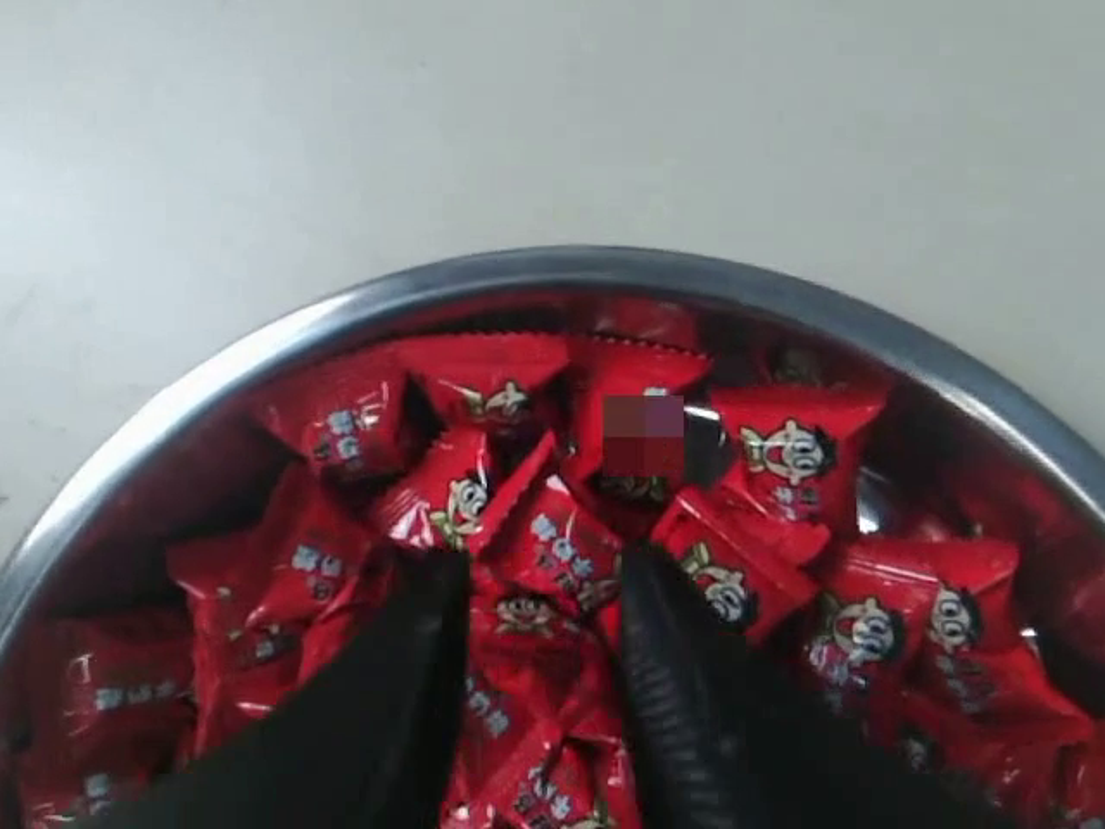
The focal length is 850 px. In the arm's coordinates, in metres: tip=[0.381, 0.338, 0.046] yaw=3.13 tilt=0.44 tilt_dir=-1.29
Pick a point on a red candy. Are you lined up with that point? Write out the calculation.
Red candy: at (800, 436)
Going straight down, the gripper lands at: (567, 567)
Gap right in the image ~ 0.041 m
Gap up in the image ~ 0.024 m
Image right, in the arm's axes = (cos(yaw), sin(yaw)) = (cos(3.13), sin(3.13)) = (-1.000, 0.012)
Image up, in the arm's axes = (-sin(yaw), cos(yaw)) = (-0.012, -1.000)
Move = gap right * image right + gap up * image up = 0.041 * (-1.000, 0.012) + 0.024 * (-0.012, -1.000) = (-0.041, -0.024) m
Target = tip + move = (0.381, 0.338) + (-0.041, -0.024) = (0.340, 0.314) m
Distance to move = sqrt((-0.041)**2 + (-0.024)**2) = 0.048 m
Lined up (within 0.02 m)? 0.048 >= 0.02, so no
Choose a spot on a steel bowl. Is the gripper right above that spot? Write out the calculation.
Steel bowl: at (185, 470)
Going straight down, the gripper lands at: (567, 567)
Gap right in the image ~ -0.070 m
Gap up in the image ~ 0.016 m
Image right, in the arm's axes = (cos(yaw), sin(yaw)) = (cos(3.13), sin(3.13)) = (-1.000, 0.012)
Image up, in the arm's axes = (-sin(yaw), cos(yaw)) = (-0.012, -1.000)
Move = gap right * image right + gap up * image up = -0.070 * (-1.000, 0.012) + 0.016 * (-0.012, -1.000) = (0.070, -0.017) m
Target = tip + move = (0.381, 0.338) + (0.070, -0.017) = (0.451, 0.321) m
Distance to move = sqrt(0.070**2 + (-0.017)**2) = 0.072 m
Lined up (within 0.02 m)? 0.072 >= 0.02, so no
